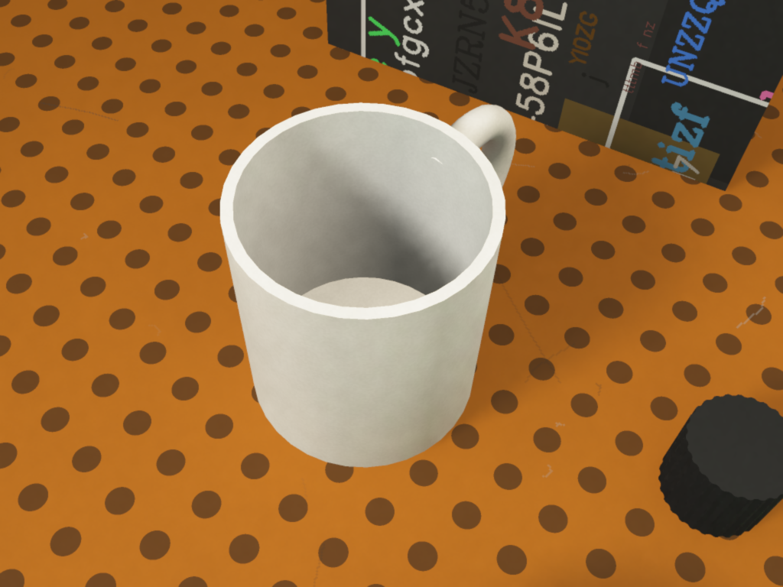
What's the 3D distance the mug at pixel x=366, y=246 to the cap at pixel x=725, y=466? In centimeters, please. Number only.
Answer:
12.1
Give an estimate of the distance between the surface at x=271, y=32 and the surface at x=202, y=160. In centimeters, please. Number only.
Answer:
7.6
What's the z-distance of the surface at x=400, y=207 from the camera? In centimeters, please. Number only.
Answer:
25.7
depth of the mug at pixel x=366, y=246
In centimeters, please. Number only.
Answer:
27.4
Report the depth value at the cap at pixel x=725, y=466. In centimeters, please. Number only.
Answer:
22.7
i need the depth for the surface at x=23, y=486
In centimeters, please. Number only.
Answer:
24.7
am i right that the surface at x=745, y=460 is further from camera than the surface at x=202, y=160
Answer:
no
Which object lies further away from the lens, the surface at x=422, y=329 or the surface at x=625, y=176?
Answer:
surface at x=625, y=176
